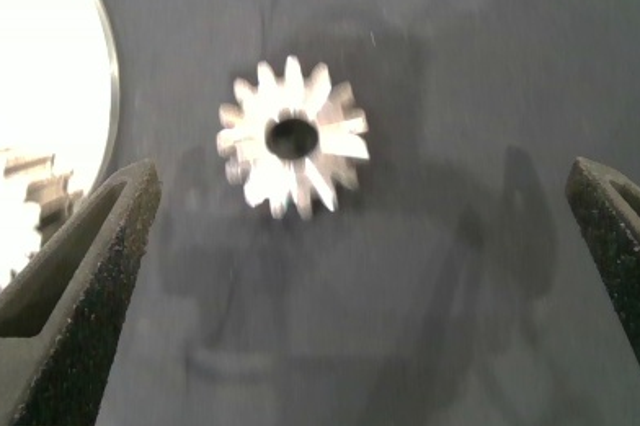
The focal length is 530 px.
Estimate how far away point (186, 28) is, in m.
0.165
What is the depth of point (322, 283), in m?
0.183
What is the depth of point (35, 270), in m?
0.089
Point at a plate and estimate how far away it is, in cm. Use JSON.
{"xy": [13, 85], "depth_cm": 16.2}
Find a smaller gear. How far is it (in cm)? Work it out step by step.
Location: (293, 137)
Endpoints: (229, 159), (362, 114)
Size in the image = sqrt((362 - 229)^2 + (159 - 114)^2) = 140 px
Actual size: about 3.9 cm
Distance = focal length * actual size / size in the image = 530 * 3.9 / 140 = 14.8 cm
